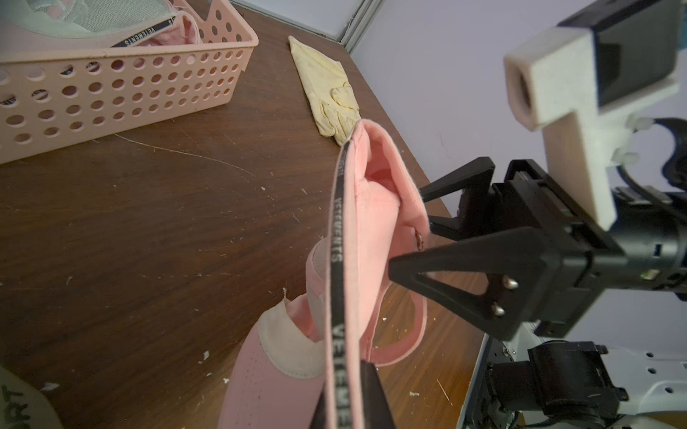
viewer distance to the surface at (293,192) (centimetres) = 31.7
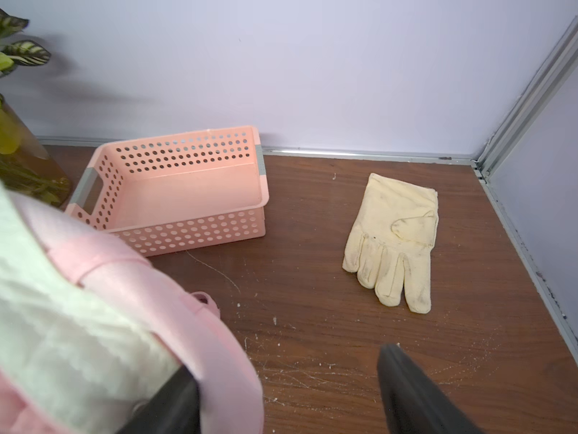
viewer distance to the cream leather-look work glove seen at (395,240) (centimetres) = 42.4
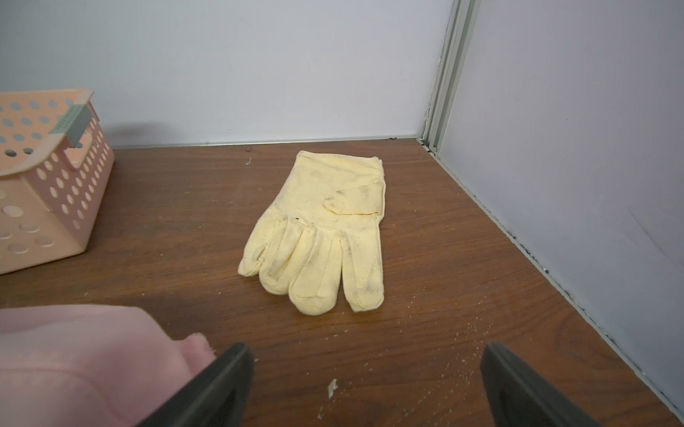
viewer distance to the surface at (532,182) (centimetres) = 29.9
